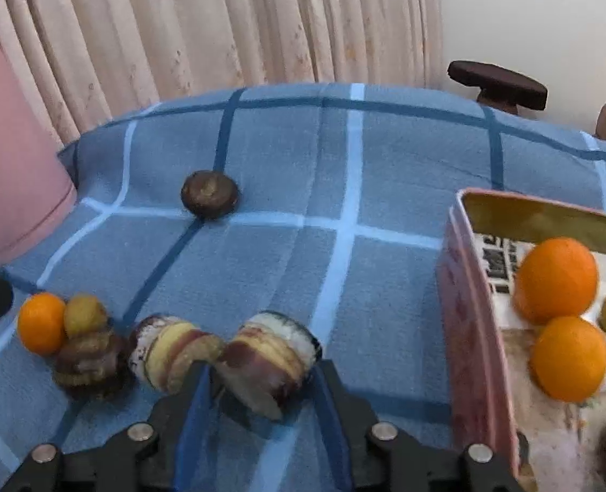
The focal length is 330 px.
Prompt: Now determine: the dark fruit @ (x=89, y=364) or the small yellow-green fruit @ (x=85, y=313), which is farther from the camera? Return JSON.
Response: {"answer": "small yellow-green fruit"}

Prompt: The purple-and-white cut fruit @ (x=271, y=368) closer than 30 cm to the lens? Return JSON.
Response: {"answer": true}

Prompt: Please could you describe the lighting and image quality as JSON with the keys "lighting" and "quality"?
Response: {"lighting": "soft and fairly even", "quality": "slightly soft, but the main objects are clear"}

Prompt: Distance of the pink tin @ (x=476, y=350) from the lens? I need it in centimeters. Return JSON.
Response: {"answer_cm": 10.2}

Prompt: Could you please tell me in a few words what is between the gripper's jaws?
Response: A striped, multicoloured roundish object

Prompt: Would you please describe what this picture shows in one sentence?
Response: A gripper reaches for a striped, roundish object on a blue checked cloth, with other small fruit-like items nearby, a pink container holding orange fruits on the right, and a pale curtain behind.

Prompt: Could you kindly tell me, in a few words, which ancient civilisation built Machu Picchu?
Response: The Inca

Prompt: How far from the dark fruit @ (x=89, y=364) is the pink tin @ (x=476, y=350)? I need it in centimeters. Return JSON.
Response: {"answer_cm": 15.6}

